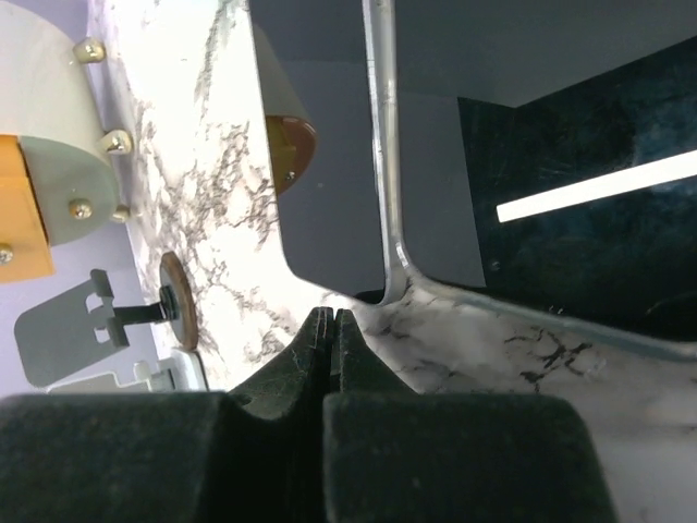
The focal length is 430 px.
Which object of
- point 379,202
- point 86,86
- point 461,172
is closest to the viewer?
point 461,172

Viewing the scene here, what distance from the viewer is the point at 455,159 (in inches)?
3.59

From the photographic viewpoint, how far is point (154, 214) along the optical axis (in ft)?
1.420

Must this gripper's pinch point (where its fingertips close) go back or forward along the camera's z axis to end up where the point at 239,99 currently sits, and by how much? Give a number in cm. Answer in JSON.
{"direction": "forward", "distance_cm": 5.4}

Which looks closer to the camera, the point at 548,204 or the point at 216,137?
the point at 548,204

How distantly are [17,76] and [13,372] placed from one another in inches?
16.06

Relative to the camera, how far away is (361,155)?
0.398ft

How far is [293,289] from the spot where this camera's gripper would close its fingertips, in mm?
52

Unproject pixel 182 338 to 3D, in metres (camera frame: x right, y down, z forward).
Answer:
(-0.157, 0.068, 0.393)

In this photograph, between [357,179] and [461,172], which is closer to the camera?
[461,172]

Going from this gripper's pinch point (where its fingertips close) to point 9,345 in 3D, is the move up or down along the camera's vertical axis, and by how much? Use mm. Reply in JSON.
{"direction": "down", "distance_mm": 93}

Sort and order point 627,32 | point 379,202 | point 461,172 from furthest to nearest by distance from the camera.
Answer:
1. point 379,202
2. point 461,172
3. point 627,32

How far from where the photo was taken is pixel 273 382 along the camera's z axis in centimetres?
8.4

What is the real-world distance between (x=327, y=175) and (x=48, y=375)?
0.344m

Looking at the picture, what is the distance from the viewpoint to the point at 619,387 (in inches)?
3.27

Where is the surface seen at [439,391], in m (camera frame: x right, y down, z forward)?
(0.026, 0.038, 0.127)

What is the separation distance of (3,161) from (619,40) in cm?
44.5

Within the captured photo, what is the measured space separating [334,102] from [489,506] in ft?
0.387

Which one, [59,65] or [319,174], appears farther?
[59,65]

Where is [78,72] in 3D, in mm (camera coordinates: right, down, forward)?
(-300, -211, 464)

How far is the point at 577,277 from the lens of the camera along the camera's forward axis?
0.242ft

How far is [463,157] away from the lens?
0.089 metres

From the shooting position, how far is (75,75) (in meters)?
0.456

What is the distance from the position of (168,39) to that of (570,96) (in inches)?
11.19

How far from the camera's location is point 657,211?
6.2 cm

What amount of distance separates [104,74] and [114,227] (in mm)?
238

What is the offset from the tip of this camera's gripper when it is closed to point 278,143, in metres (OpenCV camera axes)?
(-0.022, -0.065, 0.012)
